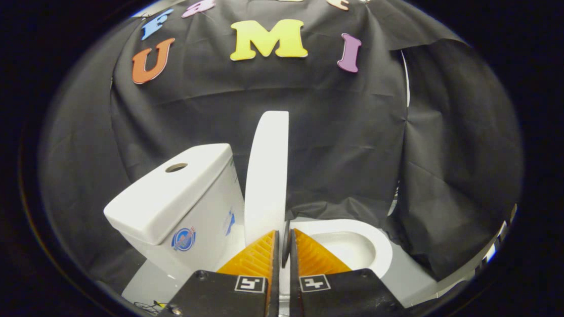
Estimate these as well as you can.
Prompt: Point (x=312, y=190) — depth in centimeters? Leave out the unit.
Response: 110.4

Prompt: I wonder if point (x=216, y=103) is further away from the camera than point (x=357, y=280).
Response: yes

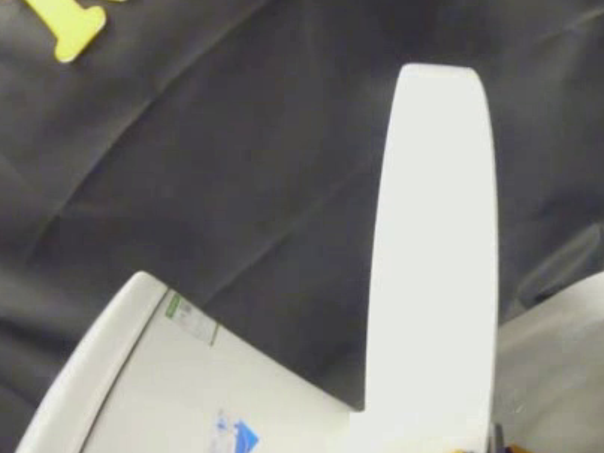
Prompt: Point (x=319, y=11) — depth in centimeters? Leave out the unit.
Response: 80.6

